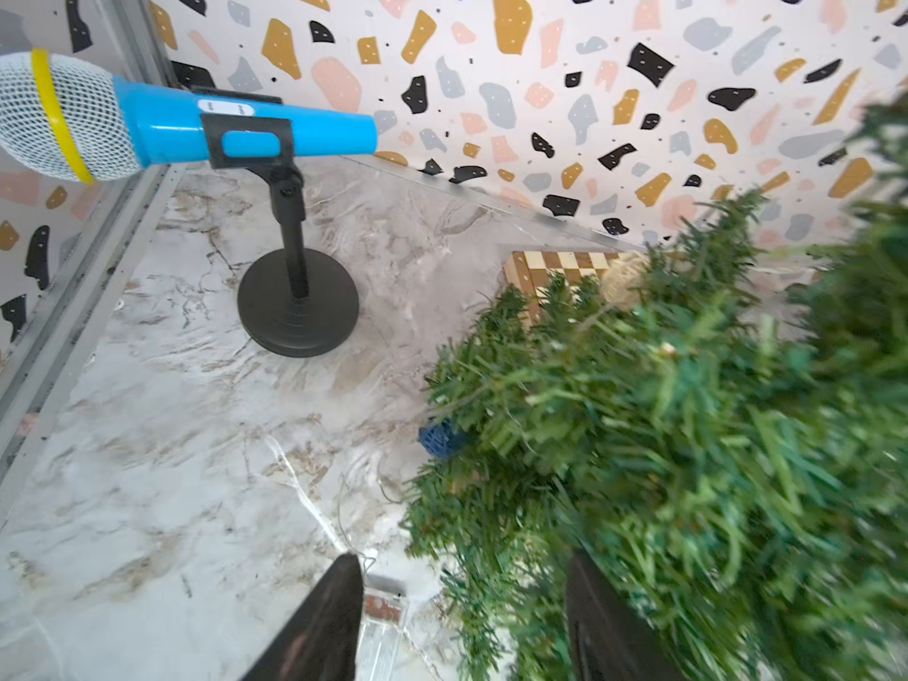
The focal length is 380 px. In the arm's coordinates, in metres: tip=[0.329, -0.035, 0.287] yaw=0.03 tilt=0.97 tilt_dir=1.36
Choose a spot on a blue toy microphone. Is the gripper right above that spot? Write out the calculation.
Blue toy microphone: pixel (84, 126)
Spot straight below the gripper: (362, 561)
Error right in the picture ≈ -0.166 m
Error up in the picture ≈ 0.174 m
Picture right, in the arm's axes = (cos(yaw), sin(yaw)) = (cos(0.03), sin(0.03)) = (1.000, 0.030)
Picture up, in the arm's axes = (-sin(yaw), cos(yaw)) = (-0.030, 1.000)
Move = error right × picture right + error up × picture up = -0.166 × (1.000, 0.030) + 0.174 × (-0.030, 1.000) = (-0.171, 0.169) m
New position = tip + move = (0.329, -0.035) + (-0.171, 0.169) = (0.158, 0.134) m
Distance to move = √((-0.171)² + 0.169²) = 0.240 m
Lined up (within 0.02 m)? 0.240 ≥ 0.02, so no
